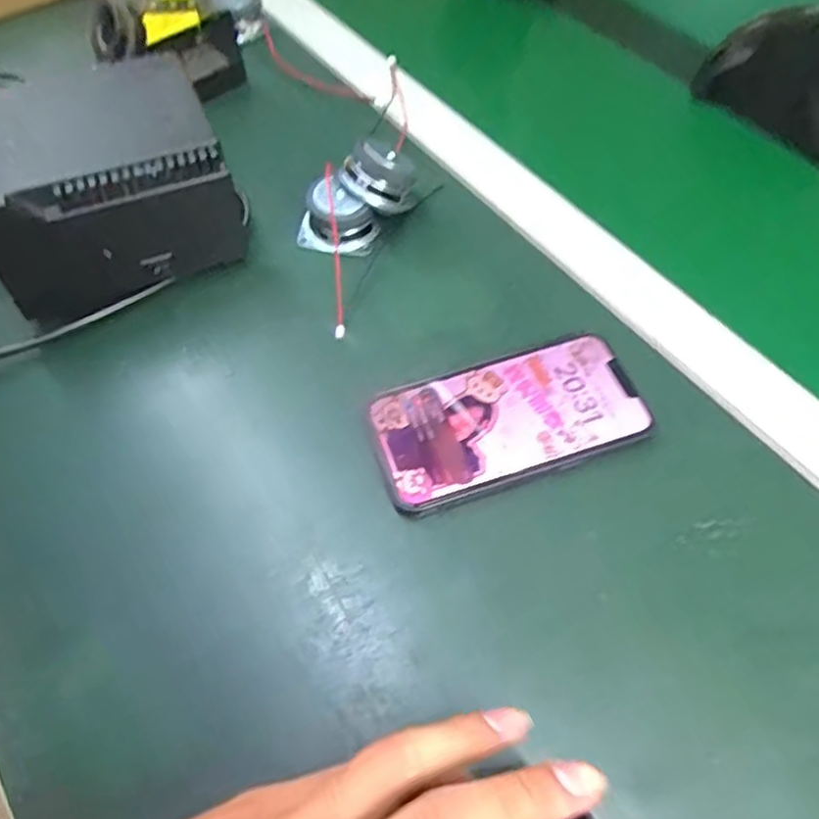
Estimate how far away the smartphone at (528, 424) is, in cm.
35.8
